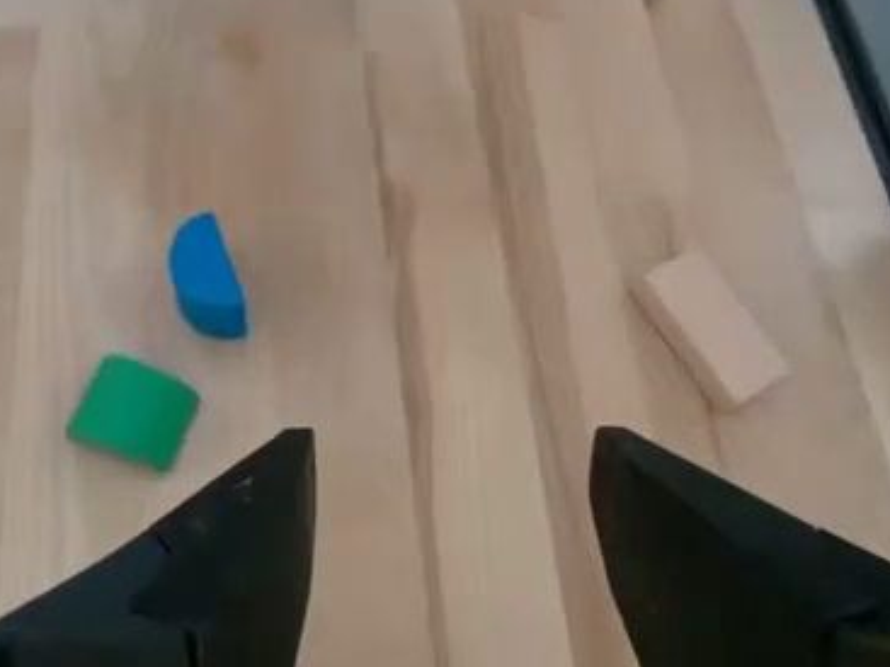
> Pick the item nearer the photo's right edge: the blue block near 212,299 or the plain tan block near 702,318?
The plain tan block.
> Which sits closer to the frame's left border: the plain tan block near 702,318 or the blue block near 212,299?
The blue block.
